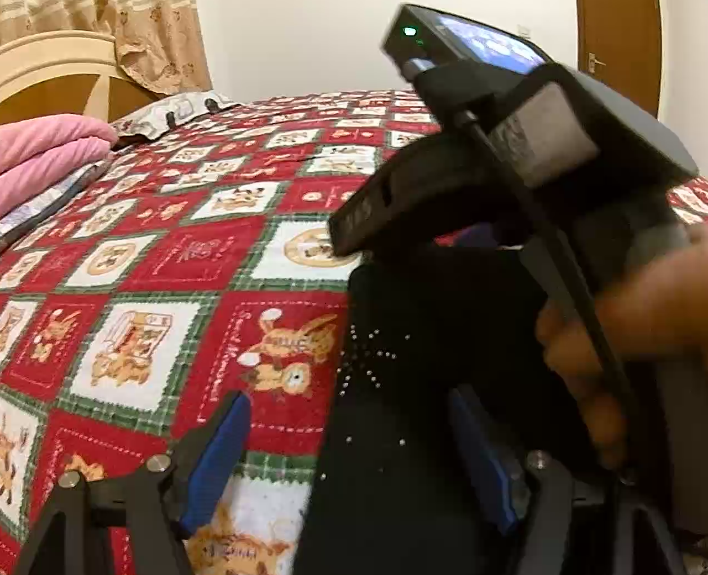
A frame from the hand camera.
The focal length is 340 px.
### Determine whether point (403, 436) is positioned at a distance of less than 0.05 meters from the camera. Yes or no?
No

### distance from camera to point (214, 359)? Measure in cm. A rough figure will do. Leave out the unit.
15

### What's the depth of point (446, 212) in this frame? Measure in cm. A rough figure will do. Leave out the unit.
11

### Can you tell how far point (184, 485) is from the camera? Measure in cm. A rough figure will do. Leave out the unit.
6

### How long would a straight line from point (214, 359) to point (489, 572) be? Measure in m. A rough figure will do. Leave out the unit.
0.15

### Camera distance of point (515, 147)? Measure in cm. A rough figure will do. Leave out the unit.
7

